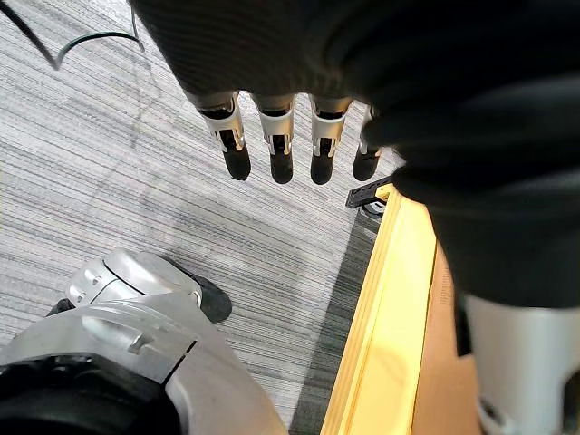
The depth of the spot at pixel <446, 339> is 50.4 cm.
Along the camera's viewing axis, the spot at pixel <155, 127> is 55.4 cm out.
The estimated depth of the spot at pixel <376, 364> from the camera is 49.4 cm.
